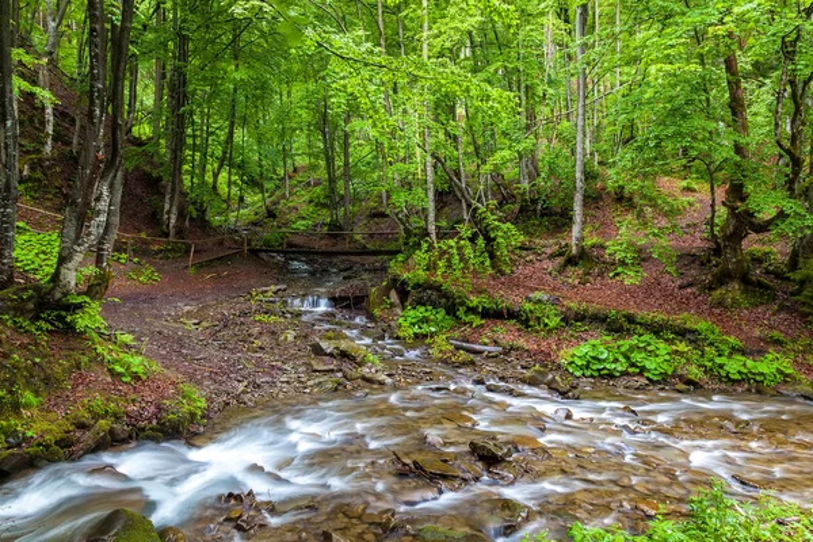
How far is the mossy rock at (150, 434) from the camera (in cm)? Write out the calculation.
Opposite edges: (139, 433), (164, 437)
Real size ≈ 32.0 cm
Size in the image = √((164 − 139)² + (437 − 433)²) = 25 px
Focal length ≈ 440 px
Distance = focal length × real size / size in the image = 440 × 32.0 / 25 = 563.2 cm
